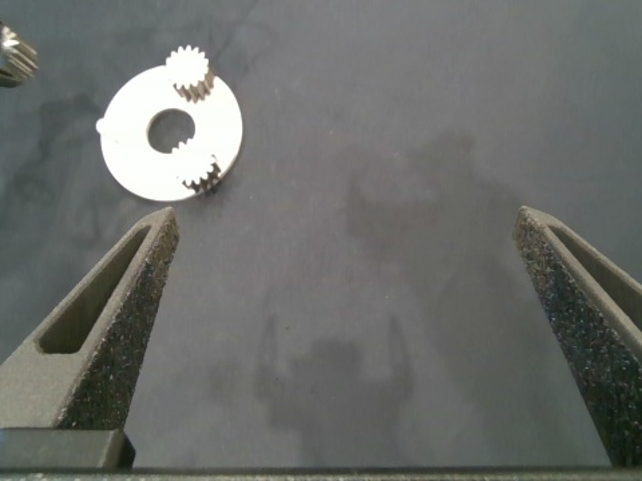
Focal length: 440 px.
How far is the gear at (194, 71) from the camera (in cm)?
40.6
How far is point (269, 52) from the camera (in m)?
0.434
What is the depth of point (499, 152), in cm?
39.8
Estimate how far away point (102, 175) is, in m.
0.421
